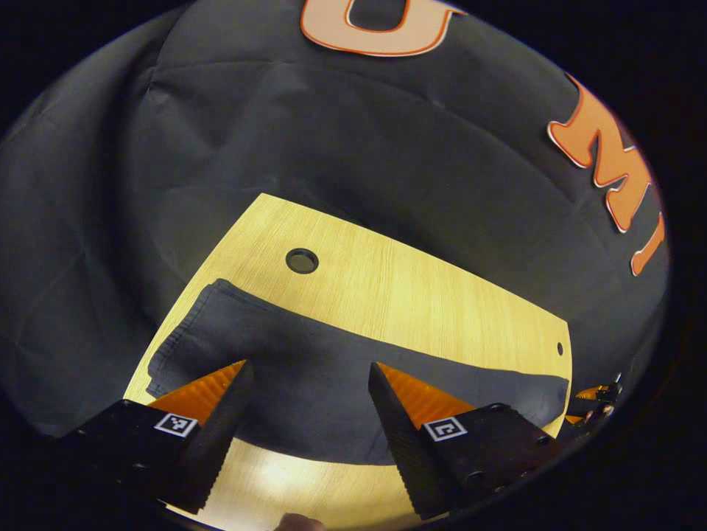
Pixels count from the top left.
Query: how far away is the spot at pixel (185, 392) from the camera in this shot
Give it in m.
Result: 0.074 meters
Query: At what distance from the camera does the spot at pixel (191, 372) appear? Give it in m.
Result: 0.156 meters
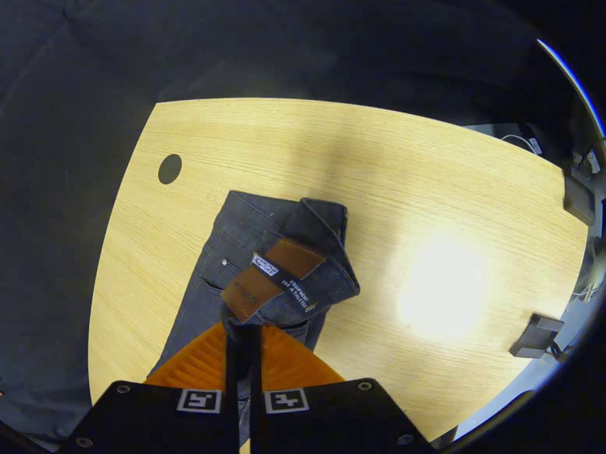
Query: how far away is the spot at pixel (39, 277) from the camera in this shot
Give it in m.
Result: 0.261 meters
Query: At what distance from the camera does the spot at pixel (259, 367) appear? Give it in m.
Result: 0.090 meters
